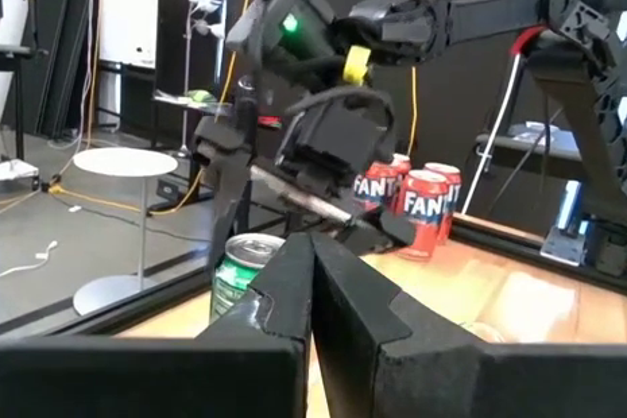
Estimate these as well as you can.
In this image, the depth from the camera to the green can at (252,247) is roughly 315 mm.
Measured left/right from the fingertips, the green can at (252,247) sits 17 mm left.
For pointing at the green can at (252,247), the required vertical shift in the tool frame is down.
